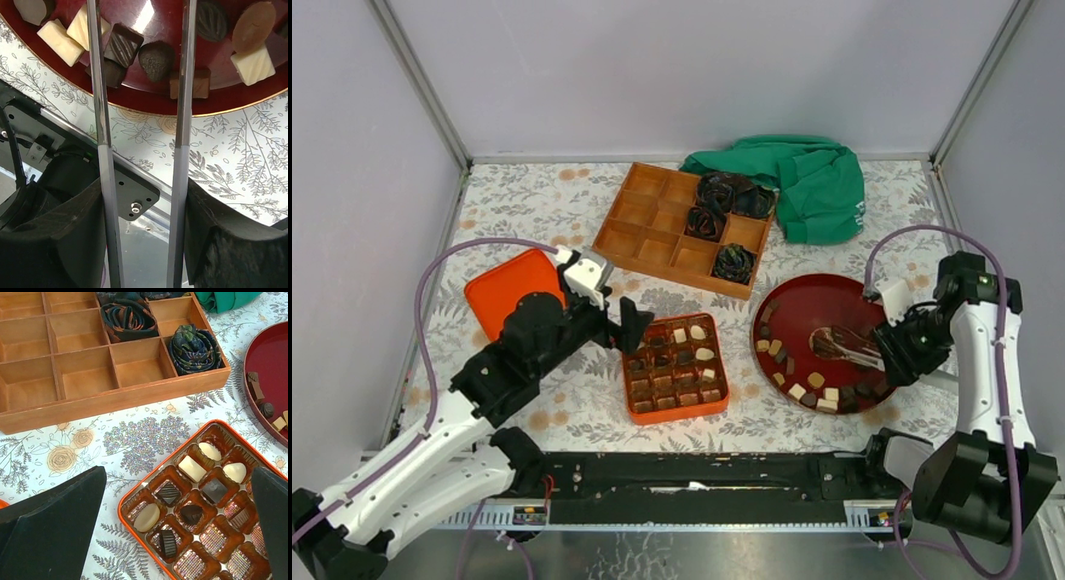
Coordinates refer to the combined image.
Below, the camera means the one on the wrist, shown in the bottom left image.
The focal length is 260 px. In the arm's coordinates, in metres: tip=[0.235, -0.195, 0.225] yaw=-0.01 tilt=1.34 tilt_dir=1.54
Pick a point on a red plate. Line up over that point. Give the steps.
Red plate: at (287, 352)
Going straight down, the gripper lands at: (163, 523)
Error right in the picture ≈ 0.227 m
Error up in the picture ≈ 0.325 m
Picture right, in the arm's axes = (cos(yaw), sin(yaw)) = (cos(-0.01), sin(-0.01)) = (1.000, -0.010)
Picture up, in the arm's axes = (-sin(yaw), cos(yaw)) = (0.010, 1.000)
Move = error right * picture right + error up * picture up = 0.227 * (1.000, -0.010) + 0.325 * (0.010, 1.000) = (0.230, 0.323) m
Goal = tip + move = (0.235, -0.195) + (0.230, 0.323) = (0.465, 0.128) m
Distance to move = sqrt(0.230^2 + 0.323^2) = 0.397 m
Lined up to begin with (within 0.02 m)? 0.397 >= 0.02, so no
